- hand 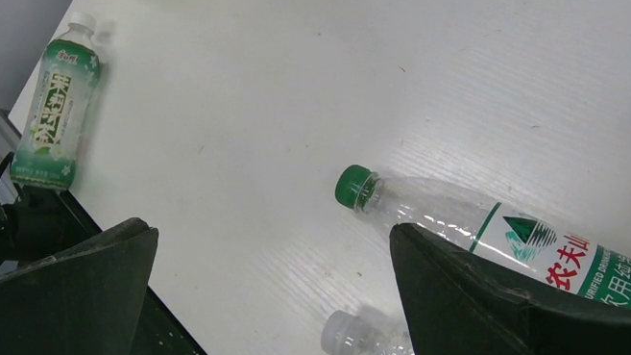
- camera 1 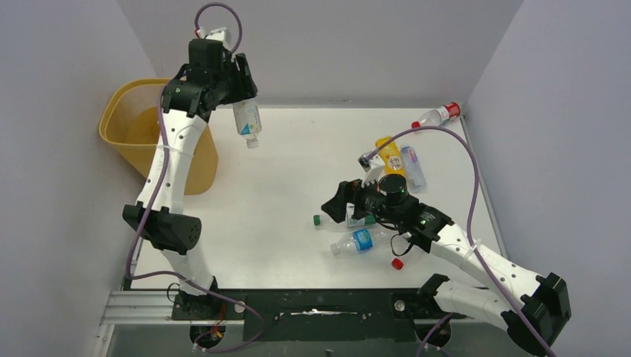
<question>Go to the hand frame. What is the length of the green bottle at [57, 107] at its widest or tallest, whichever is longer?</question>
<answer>It's 212 millimeters long.</answer>
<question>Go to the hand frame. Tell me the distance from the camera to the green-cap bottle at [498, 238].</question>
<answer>Looks like 230 millimeters.</answer>
